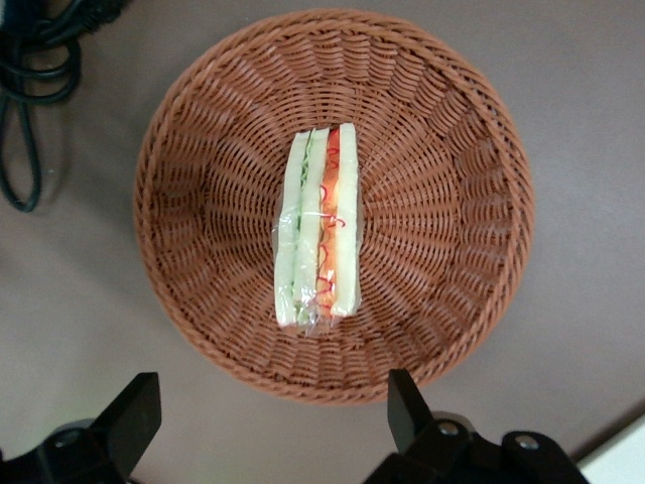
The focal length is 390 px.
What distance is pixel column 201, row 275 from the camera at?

I'd say 33.6 cm.

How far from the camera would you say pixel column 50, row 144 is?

Estimated at 34.9 cm.

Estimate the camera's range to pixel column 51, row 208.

36.4 cm.

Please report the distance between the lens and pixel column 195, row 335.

Somewhere near 31.8 cm.

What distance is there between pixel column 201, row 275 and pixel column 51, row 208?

About 16.4 cm.

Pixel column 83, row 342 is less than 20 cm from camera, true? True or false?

false

